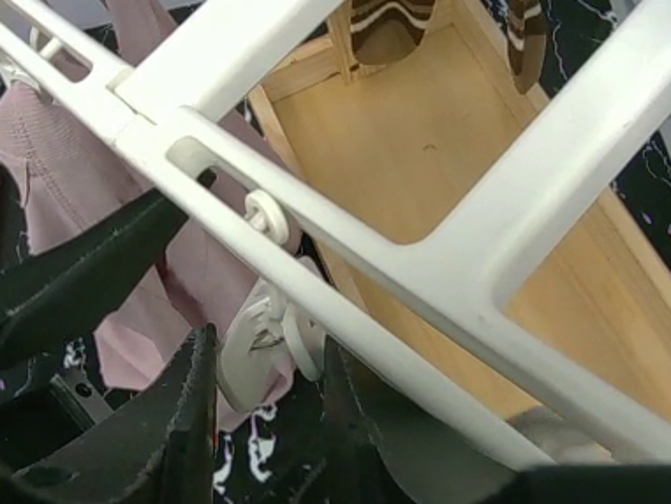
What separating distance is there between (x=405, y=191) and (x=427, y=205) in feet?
0.080

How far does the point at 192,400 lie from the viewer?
0.101 meters

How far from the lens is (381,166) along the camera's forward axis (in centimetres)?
66.2

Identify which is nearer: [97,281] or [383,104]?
[97,281]

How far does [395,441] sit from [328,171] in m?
0.588

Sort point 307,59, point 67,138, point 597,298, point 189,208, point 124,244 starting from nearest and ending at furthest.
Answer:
point 189,208
point 124,244
point 67,138
point 597,298
point 307,59

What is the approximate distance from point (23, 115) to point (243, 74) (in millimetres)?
148

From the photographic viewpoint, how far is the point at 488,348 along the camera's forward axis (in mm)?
117

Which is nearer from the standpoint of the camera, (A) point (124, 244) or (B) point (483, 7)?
(A) point (124, 244)

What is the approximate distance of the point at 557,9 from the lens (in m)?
0.712

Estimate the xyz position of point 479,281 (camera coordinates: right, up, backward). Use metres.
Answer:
(0.025, -0.005, -0.123)

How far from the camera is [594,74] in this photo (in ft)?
0.461

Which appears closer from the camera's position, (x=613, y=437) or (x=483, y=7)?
(x=613, y=437)

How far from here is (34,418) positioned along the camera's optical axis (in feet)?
0.695

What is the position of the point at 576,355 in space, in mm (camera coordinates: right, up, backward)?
(194, -84, -574)

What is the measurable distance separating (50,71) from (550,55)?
61.3 centimetres

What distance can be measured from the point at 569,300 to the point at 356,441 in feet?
1.770

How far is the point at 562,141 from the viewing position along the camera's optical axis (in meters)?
0.136

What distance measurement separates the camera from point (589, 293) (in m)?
0.592

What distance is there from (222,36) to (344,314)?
77mm

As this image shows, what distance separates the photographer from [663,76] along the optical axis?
0.139 metres

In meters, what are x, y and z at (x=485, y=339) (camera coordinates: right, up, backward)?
(0.025, -0.015, -0.117)

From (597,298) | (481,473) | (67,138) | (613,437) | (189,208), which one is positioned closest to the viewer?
(481,473)
